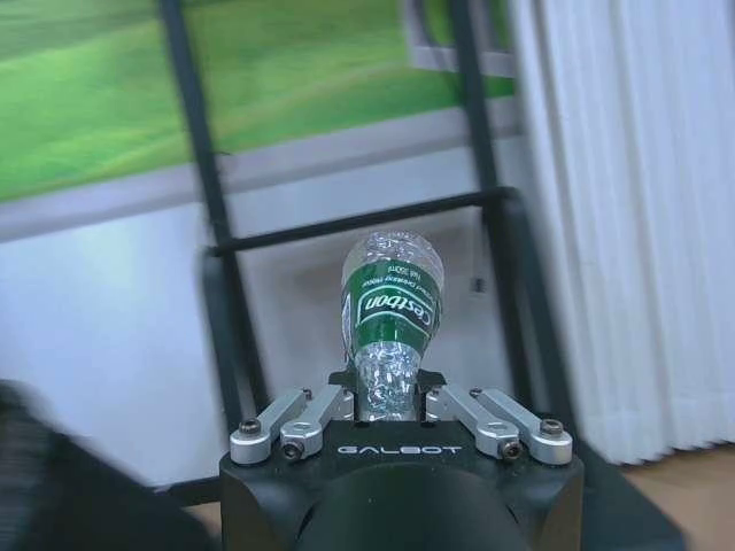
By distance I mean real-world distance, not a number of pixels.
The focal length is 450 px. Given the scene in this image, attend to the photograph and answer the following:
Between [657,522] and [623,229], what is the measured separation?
483mm

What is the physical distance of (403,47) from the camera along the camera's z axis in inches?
36.85

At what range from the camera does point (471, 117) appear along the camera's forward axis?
2.763 feet

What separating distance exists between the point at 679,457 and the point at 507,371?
14.24 inches

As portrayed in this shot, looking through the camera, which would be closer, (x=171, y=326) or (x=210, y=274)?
(x=210, y=274)

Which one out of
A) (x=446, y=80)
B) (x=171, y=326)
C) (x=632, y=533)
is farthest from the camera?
(x=171, y=326)

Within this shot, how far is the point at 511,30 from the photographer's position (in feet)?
2.751

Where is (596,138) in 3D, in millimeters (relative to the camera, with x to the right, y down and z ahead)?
(426, -255, 806)

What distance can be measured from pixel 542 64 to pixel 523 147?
18.1 centimetres

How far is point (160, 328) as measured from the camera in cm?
102.1

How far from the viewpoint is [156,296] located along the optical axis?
101.2 centimetres

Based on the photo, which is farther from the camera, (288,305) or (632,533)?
(288,305)

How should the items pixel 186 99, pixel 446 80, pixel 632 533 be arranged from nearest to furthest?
pixel 632 533
pixel 186 99
pixel 446 80

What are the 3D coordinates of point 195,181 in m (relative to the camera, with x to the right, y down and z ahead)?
(-0.360, -0.212, 0.976)

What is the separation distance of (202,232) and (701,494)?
3.549 feet

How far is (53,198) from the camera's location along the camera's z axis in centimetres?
98.9

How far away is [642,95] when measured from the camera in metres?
0.798

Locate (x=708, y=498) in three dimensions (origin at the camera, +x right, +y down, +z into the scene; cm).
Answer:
(60.1, 38.0, 77.3)

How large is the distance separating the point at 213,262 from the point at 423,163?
0.489 metres

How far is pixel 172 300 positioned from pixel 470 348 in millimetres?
679

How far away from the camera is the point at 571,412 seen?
712 mm

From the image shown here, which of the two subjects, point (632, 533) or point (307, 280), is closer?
point (632, 533)

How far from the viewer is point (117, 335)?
1.026 metres
